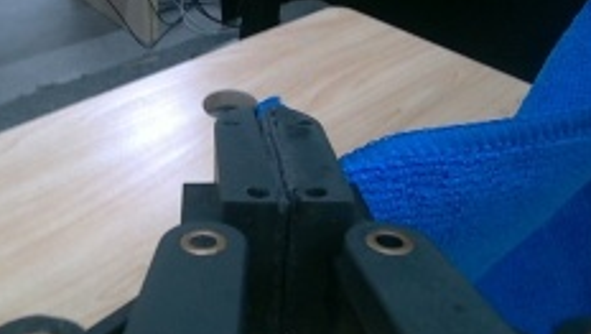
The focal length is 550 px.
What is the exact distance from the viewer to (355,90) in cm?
52.2

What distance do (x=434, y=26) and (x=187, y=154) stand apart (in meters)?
1.156

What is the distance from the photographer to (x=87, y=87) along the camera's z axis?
1.476 meters

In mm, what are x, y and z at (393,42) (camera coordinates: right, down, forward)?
(103, -135, 608)

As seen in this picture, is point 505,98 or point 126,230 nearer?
point 126,230

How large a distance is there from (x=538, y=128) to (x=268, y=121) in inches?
3.01

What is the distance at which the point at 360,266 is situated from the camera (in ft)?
0.231

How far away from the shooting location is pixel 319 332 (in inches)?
3.44

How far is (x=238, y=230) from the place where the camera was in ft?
0.242

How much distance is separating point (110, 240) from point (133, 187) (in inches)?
2.02

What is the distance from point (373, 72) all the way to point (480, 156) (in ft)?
1.374

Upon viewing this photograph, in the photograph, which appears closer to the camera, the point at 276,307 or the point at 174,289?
the point at 174,289

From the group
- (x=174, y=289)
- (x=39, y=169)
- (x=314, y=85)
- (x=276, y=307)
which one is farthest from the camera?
(x=314, y=85)

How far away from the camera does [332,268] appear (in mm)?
83

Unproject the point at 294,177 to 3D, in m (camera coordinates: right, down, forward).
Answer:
(0.000, 0.001, 0.086)

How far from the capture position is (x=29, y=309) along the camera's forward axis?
299 mm

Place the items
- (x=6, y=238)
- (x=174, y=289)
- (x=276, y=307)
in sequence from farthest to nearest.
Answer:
(x=6, y=238) > (x=276, y=307) > (x=174, y=289)

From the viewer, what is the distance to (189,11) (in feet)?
6.315

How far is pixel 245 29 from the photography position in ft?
5.584

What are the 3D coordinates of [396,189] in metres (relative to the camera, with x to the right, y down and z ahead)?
(0.023, 0.005, 0.137)

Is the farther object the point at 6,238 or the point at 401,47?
the point at 401,47

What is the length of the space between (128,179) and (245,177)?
326 millimetres

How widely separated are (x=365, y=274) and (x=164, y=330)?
25 millimetres
